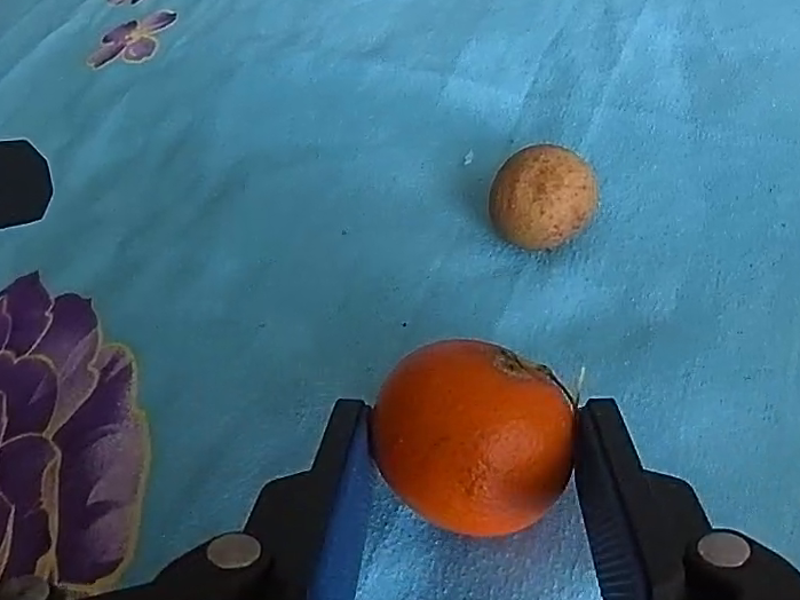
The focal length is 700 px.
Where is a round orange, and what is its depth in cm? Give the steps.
Position in the image: (468, 425)
Edge pixels: (379, 394), (567, 483)
Size in pixels = √((567 - 379)² + (483 - 394)²) = 208 px
Real size ≈ 3.4 cm
Depth = focal length × real size / size in pixels = 700 × 3.4 / 208 = 11.4 cm
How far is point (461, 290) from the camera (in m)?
0.166
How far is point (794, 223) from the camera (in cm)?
16.2
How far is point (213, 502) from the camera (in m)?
0.135
